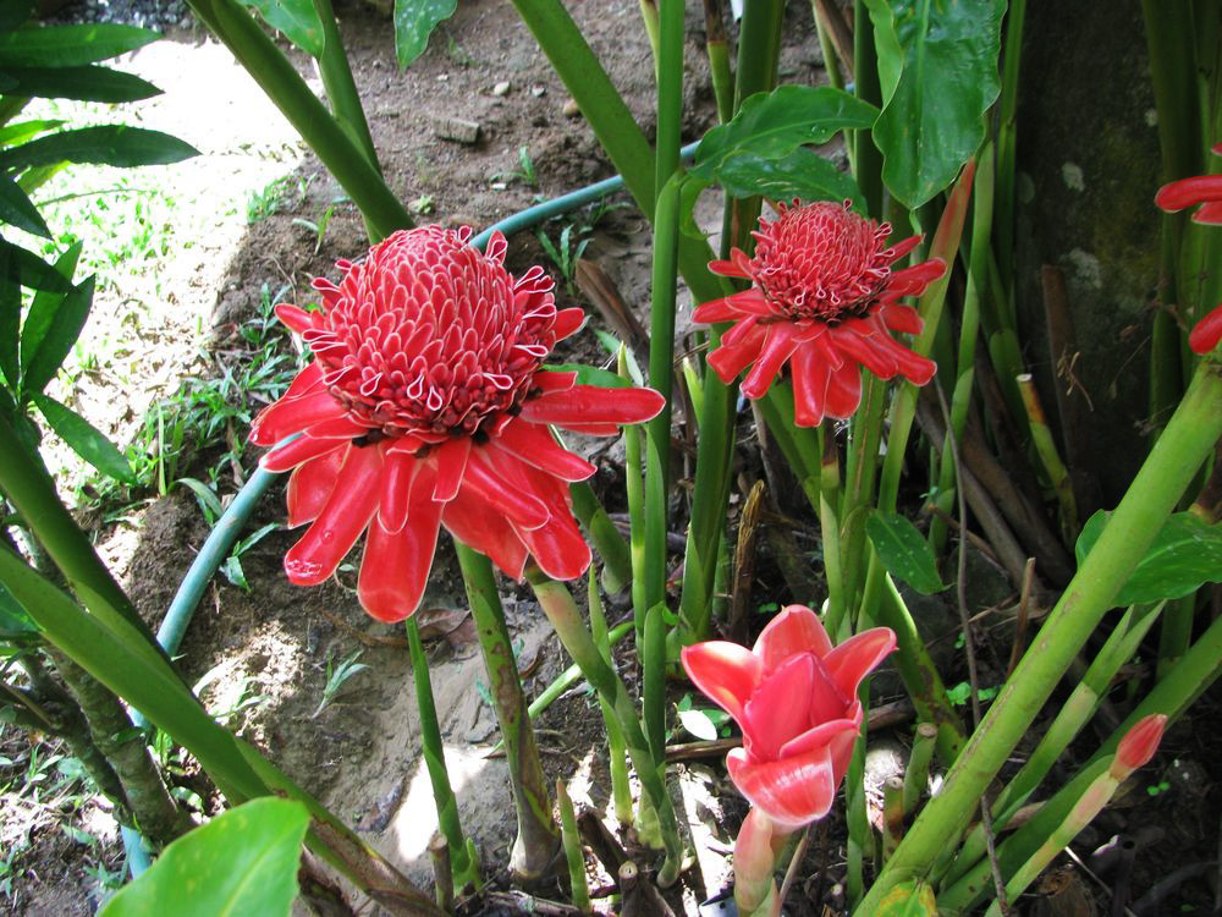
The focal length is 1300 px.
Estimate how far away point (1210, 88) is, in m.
0.729
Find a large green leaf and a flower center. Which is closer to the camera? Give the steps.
Large green leaf: at (780, 125), depth: about 59.1 cm
Flower center: at (431, 334), depth: about 47.0 cm
Depths: 47.0 < 59.1
Closer to the camera: flower center
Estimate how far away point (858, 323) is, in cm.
62.3
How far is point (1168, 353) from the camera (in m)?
0.821
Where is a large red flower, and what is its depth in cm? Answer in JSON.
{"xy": [434, 417], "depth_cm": 47.2}
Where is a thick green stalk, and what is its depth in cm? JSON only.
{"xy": [511, 721], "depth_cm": 65.9}
